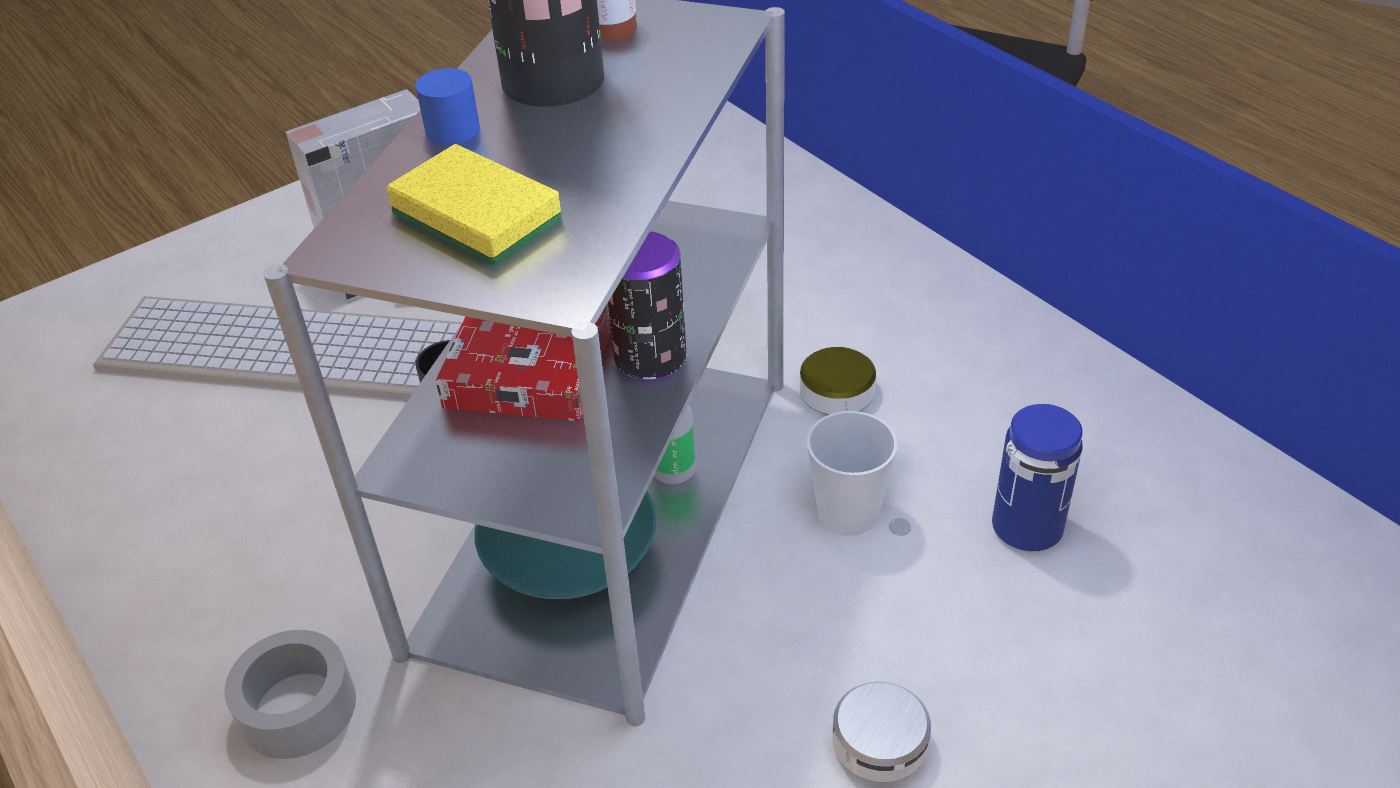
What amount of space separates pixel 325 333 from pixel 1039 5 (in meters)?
2.68

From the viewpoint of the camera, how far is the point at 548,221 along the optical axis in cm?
97.1

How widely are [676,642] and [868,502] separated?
23.5cm

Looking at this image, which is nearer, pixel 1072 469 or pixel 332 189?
pixel 1072 469

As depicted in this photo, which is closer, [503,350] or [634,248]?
[634,248]

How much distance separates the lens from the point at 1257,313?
1.36 m

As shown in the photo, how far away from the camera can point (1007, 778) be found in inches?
45.20

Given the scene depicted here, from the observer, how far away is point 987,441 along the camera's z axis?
1443 mm

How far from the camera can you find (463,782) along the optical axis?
3.828ft

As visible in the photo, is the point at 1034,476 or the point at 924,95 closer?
the point at 1034,476

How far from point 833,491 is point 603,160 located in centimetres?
43.7

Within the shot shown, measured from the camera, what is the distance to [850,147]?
70.31 inches

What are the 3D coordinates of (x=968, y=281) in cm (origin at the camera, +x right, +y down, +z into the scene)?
(33.3, -14.0, 164.5)

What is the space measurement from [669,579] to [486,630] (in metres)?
0.18

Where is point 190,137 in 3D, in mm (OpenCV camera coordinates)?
(-1284, -646, 3342)

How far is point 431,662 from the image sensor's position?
4.132 ft

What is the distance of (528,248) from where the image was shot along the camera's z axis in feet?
3.14
